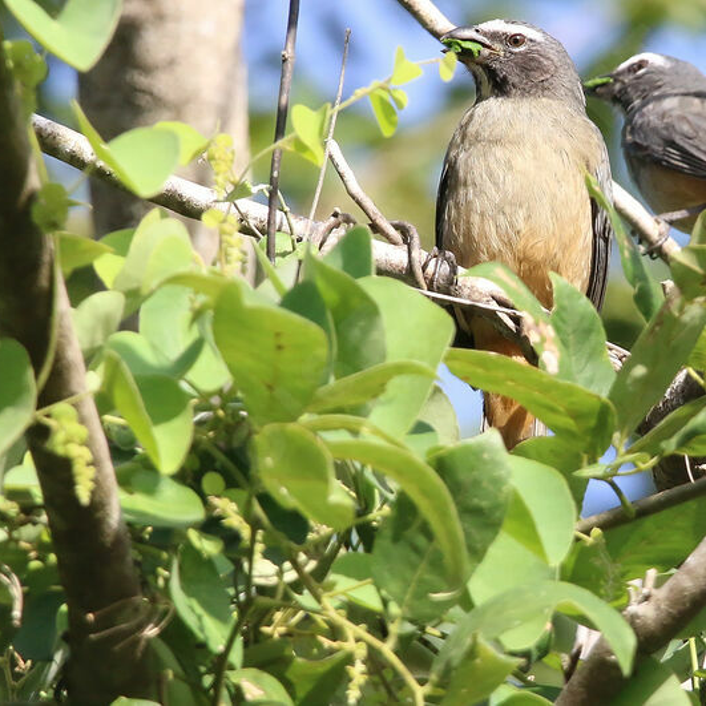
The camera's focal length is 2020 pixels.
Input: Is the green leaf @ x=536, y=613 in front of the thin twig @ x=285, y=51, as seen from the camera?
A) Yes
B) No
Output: A
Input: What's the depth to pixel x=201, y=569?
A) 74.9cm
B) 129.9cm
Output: A
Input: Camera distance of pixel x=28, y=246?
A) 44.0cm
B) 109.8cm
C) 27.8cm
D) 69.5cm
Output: D
